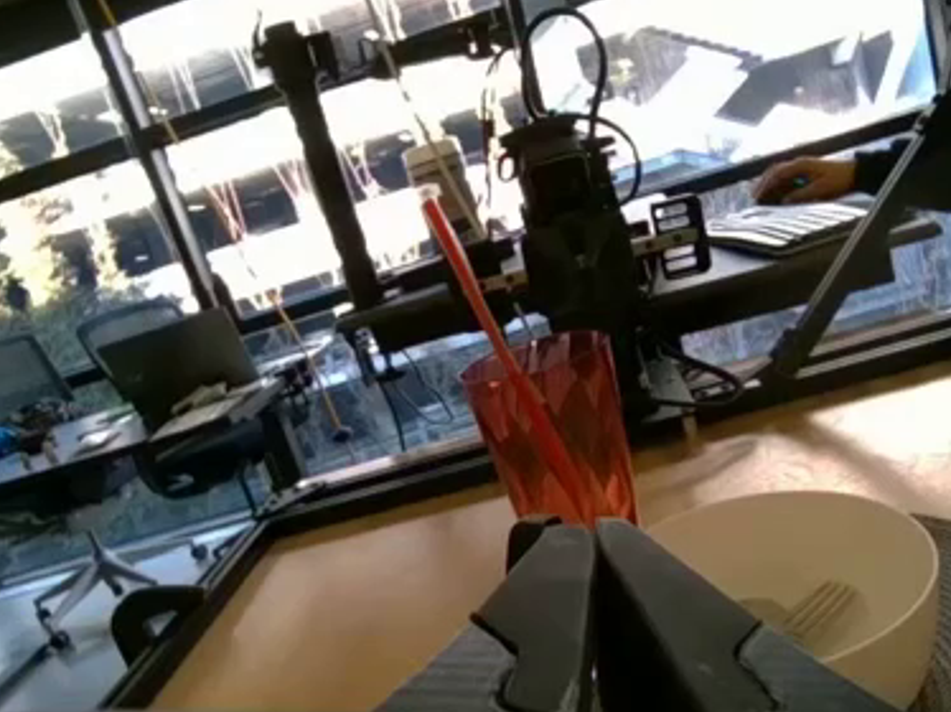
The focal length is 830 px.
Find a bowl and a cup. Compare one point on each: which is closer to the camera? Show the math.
Bowl: pixel (771, 542), depth: about 43.5 cm
Cup: pixel (568, 364), depth: about 50.4 cm
Compare the depths: 43.5 < 50.4
Closer to the camera: bowl
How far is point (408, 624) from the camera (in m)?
0.58
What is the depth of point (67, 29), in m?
3.14
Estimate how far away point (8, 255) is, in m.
3.37
